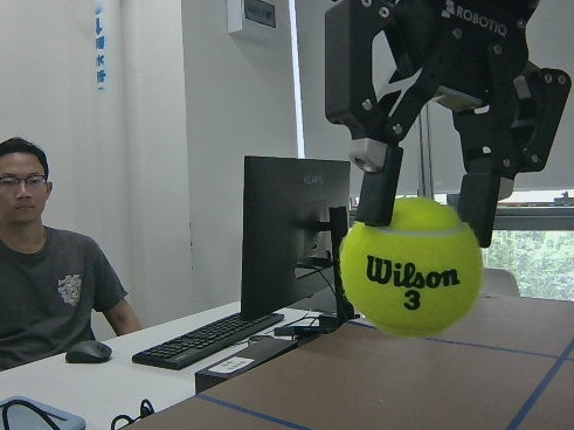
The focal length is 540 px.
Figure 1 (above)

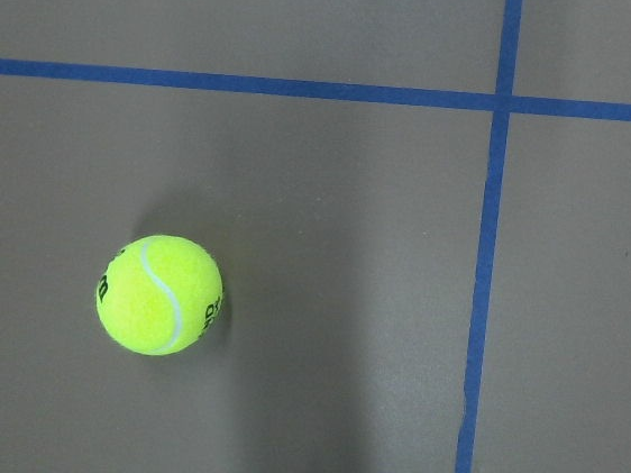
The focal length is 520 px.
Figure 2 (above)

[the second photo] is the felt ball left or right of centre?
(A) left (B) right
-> (A)
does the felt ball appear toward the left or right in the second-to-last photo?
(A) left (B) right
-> (B)
